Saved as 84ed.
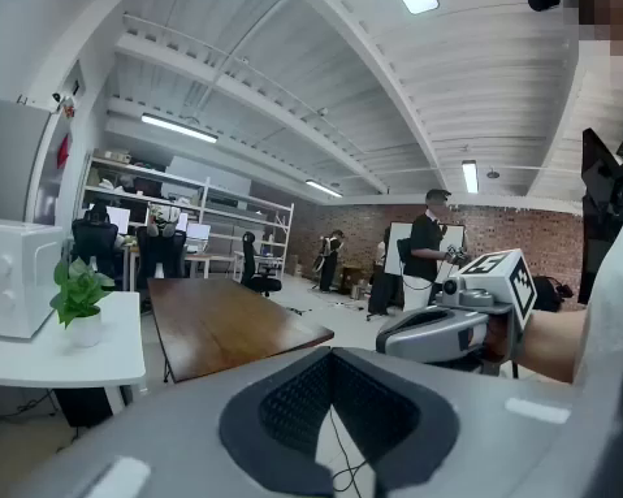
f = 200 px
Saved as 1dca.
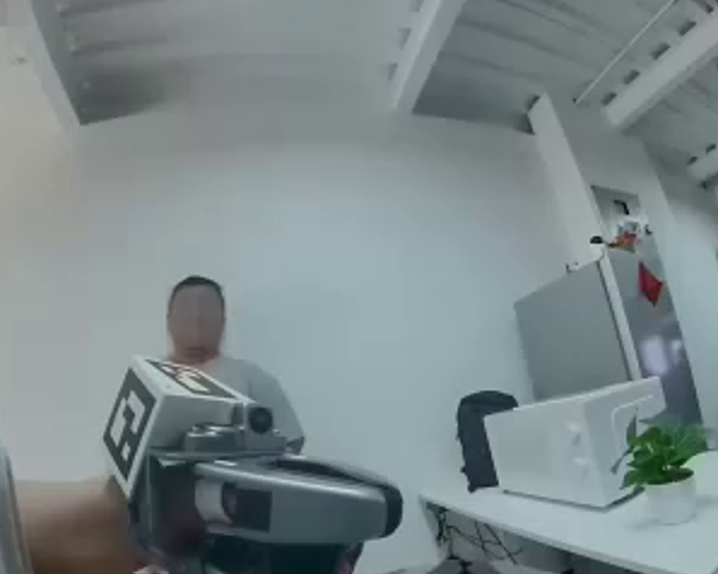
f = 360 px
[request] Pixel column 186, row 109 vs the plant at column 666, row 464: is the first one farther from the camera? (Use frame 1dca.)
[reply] Yes
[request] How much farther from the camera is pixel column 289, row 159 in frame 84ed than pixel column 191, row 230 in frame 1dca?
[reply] 8 feet
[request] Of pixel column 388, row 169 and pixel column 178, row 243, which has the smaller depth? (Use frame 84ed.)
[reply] Pixel column 178, row 243
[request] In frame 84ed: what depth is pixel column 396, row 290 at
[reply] 14 feet
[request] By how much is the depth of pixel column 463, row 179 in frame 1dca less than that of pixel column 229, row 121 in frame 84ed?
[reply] 3 feet
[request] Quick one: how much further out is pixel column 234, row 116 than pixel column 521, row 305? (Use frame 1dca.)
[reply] 1 foot
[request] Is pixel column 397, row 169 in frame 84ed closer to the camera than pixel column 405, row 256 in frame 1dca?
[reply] No
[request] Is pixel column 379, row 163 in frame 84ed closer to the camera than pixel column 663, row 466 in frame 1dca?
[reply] No
